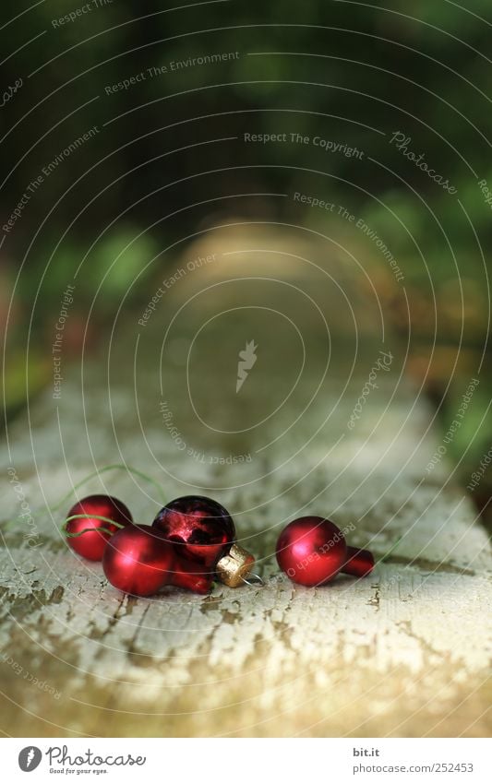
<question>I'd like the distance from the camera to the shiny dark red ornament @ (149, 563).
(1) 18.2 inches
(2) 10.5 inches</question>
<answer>1</answer>
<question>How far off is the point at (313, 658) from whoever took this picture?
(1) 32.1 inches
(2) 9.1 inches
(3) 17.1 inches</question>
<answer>3</answer>
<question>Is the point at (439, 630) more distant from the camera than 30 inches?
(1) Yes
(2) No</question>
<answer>2</answer>
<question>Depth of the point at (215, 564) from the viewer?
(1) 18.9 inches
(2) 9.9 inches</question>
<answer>1</answer>
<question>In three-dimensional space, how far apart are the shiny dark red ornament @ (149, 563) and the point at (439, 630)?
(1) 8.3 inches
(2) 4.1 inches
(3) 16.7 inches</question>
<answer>2</answer>
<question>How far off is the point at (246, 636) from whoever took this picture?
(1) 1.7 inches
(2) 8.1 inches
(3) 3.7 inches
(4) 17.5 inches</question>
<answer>4</answer>
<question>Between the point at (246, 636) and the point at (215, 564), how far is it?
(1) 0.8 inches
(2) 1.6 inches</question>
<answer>2</answer>
